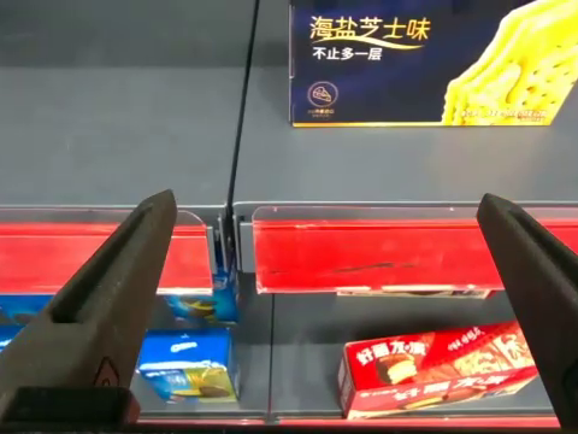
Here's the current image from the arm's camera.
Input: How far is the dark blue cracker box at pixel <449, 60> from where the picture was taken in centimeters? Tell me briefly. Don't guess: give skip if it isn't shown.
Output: The camera is 21.2 cm from the dark blue cracker box at pixel <449, 60>.
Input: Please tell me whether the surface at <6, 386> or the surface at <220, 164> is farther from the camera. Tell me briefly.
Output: Probably the surface at <220, 164>.
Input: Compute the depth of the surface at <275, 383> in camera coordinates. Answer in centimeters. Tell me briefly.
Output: The depth is 55.8 cm.
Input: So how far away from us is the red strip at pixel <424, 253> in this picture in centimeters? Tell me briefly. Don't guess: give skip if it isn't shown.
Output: Maybe 20.7 cm.
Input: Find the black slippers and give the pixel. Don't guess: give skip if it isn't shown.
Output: skip
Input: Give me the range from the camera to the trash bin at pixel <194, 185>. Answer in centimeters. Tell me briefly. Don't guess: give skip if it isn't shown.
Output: skip
